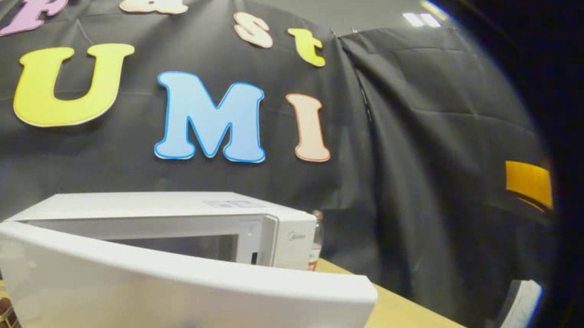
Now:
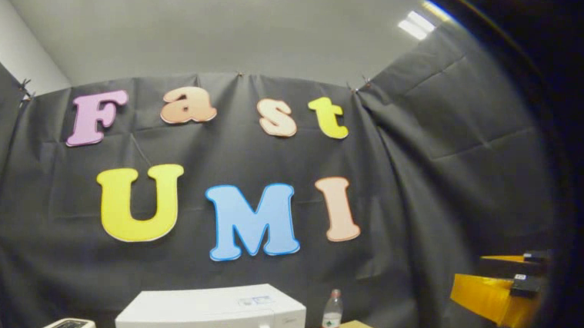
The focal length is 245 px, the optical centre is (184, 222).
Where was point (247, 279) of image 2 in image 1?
[201, 186]
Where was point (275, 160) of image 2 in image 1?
[246, 64]
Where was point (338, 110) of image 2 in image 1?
[318, 44]
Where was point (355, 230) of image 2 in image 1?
[325, 154]
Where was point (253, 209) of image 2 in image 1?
[215, 103]
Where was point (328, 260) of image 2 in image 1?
[295, 180]
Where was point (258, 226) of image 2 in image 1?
[218, 124]
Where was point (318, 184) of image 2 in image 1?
[289, 98]
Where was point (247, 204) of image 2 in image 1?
[208, 97]
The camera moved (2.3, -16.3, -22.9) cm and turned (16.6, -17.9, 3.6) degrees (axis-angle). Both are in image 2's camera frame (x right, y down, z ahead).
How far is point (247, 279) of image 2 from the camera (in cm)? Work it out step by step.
Same point in image 1: (201, 186)
Lens distortion: too large to triangulate
Depth: about 89.2 cm
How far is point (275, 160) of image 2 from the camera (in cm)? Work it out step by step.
Same point in image 1: (246, 64)
Lens distortion: too large to triangulate
Depth: about 98.7 cm
